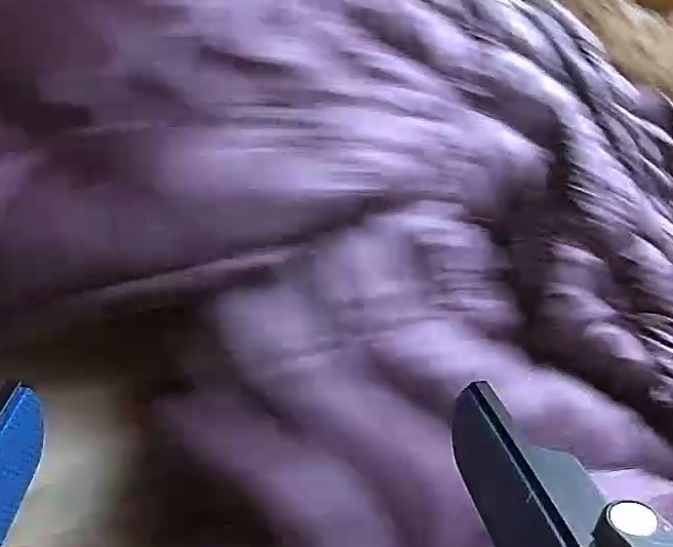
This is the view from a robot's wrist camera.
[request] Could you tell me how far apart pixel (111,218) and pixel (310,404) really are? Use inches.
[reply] About 2.5 in
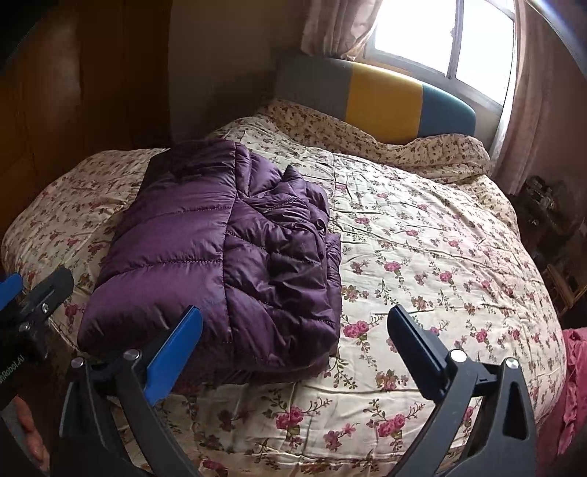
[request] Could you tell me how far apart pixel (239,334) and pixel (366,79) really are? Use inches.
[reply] About 46.2 in
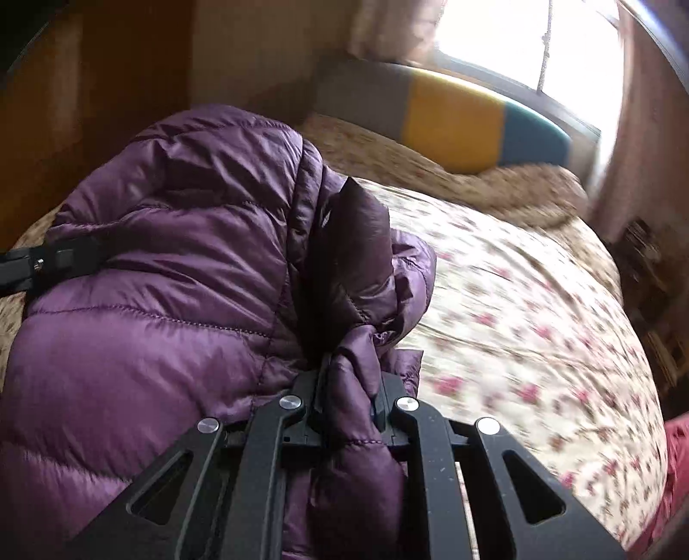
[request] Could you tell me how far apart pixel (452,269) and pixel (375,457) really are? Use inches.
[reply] About 13.0 in
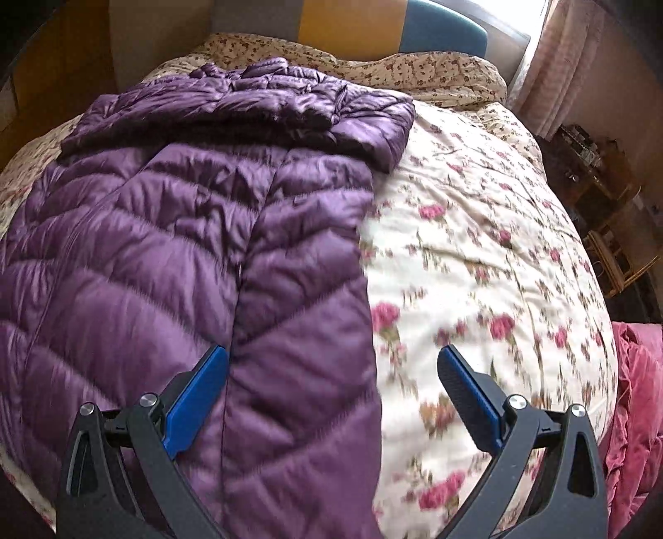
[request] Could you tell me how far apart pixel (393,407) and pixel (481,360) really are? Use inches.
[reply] About 2.3 in
